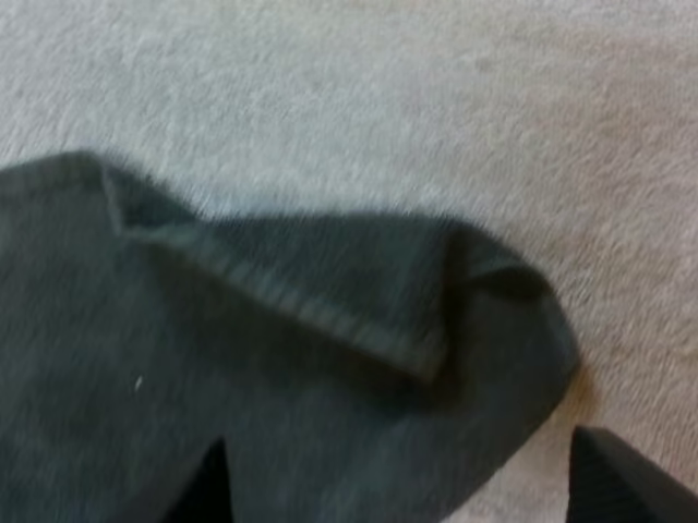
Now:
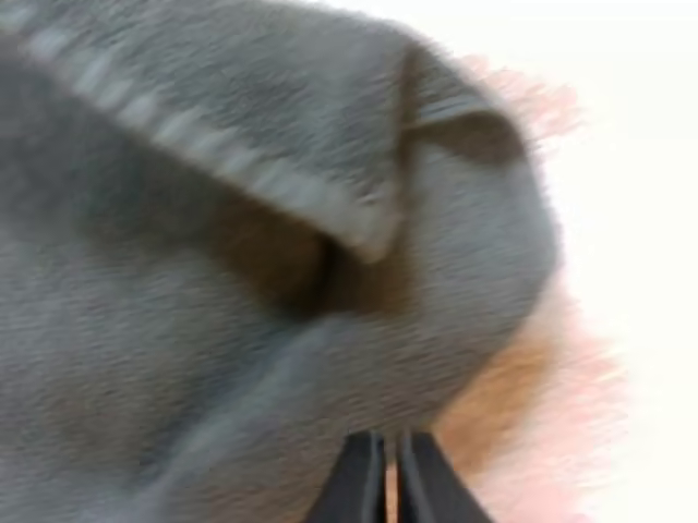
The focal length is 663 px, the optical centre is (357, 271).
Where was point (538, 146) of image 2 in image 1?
[572, 278]
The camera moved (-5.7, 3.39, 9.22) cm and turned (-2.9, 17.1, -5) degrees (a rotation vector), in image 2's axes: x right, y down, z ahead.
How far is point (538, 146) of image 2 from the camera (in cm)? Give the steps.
Same point in image 1: (572, 278)
Lens distortion: small
Corrected for the turn = (572, 278) rotated by (2.9, -17.1, 5) degrees = (367, 254)
Disparity in x = 367 − 538 = -171 px
Pixels from centre = 367 − 357 = 10 px
Depth = (focal length × move right − pixels from centre × move ahead) ÷ disparity = (663 × (-5.7) − 10 × 9.22) ÷ (-171) = (-3779.1 − 92.2) ÷ (-171) = -3871.3 ÷ (-171) = 22.6 cm
